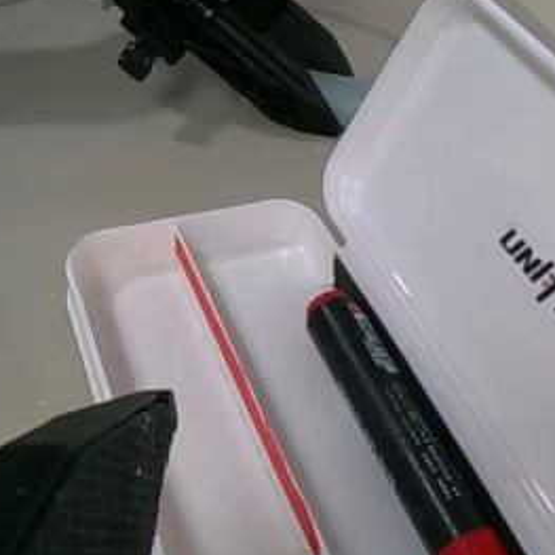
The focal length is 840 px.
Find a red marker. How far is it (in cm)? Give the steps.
Position in the image: (429, 471)
Edge pixels: (399, 496), (455, 465)
Size in pixels = sqrt((455 - 399)^2 + (496 - 465)^2) = 64 px
Physical size: about 1.7 cm
Distance = focal length * physical size / size in pixels = 840 * 1.7 / 64 = 22.3 cm
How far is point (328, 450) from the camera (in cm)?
23.8
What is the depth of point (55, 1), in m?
0.393
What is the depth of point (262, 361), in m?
0.257
